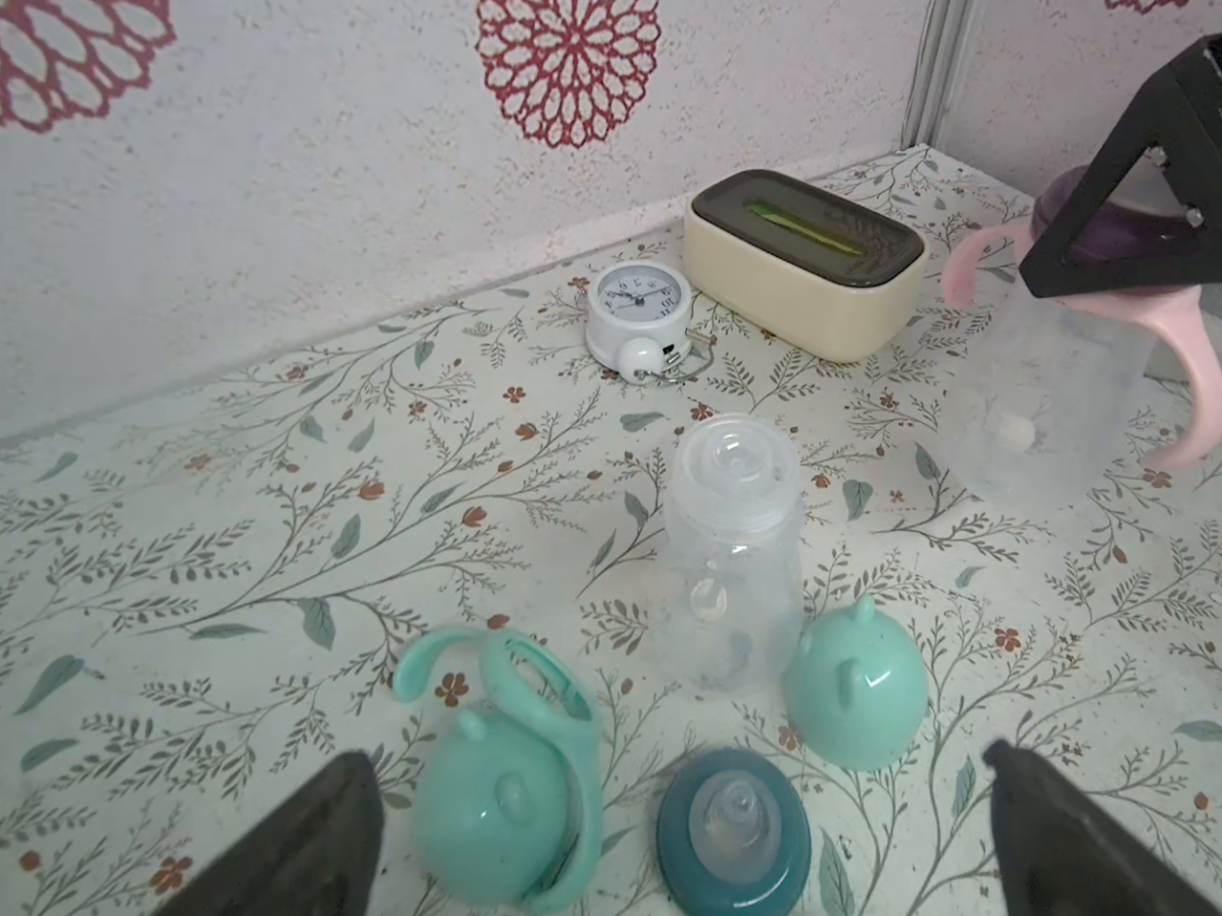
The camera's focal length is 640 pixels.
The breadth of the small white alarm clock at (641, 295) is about 3 in.
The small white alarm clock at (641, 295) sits 20 in from the camera.
